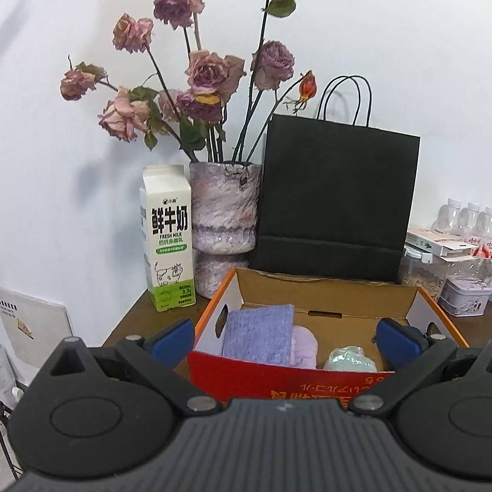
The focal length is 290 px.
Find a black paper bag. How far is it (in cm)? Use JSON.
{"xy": [337, 191], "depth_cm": 43.9}
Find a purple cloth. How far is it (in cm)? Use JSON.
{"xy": [303, 355], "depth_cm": 30.9}
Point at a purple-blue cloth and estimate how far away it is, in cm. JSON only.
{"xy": [259, 334], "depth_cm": 33.5}
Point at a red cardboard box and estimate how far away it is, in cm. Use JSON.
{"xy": [341, 312], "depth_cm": 47.3}
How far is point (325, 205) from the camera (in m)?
0.446
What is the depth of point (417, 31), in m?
0.429
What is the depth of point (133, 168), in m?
0.515
